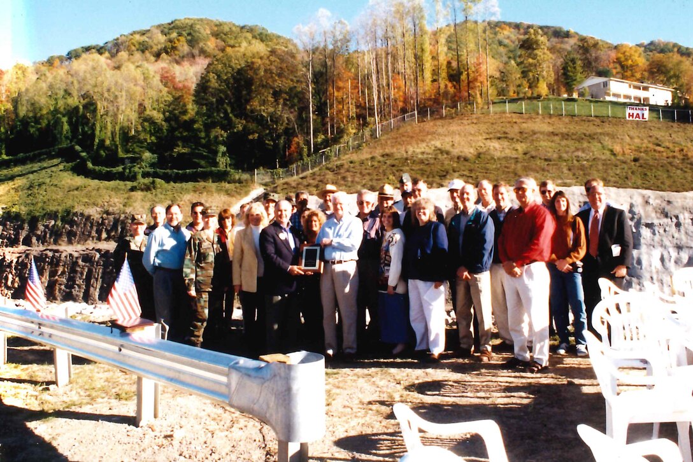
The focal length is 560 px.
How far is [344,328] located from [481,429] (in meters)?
4.35

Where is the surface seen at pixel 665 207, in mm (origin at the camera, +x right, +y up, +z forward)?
(7210, 540, 12703)

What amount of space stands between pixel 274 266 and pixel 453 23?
5539cm

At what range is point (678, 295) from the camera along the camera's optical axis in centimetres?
521

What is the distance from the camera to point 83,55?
229 feet

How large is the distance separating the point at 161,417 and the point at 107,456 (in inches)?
26.5

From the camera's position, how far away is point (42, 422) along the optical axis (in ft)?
13.4

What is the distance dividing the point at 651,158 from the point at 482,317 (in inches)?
1308

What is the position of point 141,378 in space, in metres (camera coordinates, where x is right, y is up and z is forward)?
(-1.41, -1.01, 3.84)

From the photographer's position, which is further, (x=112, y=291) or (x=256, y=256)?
(x=256, y=256)

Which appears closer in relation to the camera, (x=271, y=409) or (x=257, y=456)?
(x=271, y=409)

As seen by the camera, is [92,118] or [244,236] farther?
[92,118]

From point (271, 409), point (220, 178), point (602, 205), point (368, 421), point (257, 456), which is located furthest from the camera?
point (220, 178)

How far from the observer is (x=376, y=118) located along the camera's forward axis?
161 feet

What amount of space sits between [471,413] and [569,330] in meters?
3.05

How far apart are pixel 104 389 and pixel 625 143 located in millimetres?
40223

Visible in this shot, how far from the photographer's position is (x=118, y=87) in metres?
57.8

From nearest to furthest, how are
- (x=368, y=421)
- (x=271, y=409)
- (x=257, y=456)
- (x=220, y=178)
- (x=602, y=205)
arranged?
(x=271, y=409) → (x=257, y=456) → (x=368, y=421) → (x=602, y=205) → (x=220, y=178)

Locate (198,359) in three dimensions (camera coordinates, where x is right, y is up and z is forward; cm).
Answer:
(-75, -65, 283)

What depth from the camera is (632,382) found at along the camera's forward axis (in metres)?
4.77

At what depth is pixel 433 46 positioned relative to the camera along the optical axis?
65500 millimetres

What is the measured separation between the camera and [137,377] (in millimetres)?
3855

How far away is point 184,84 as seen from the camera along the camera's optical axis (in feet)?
209
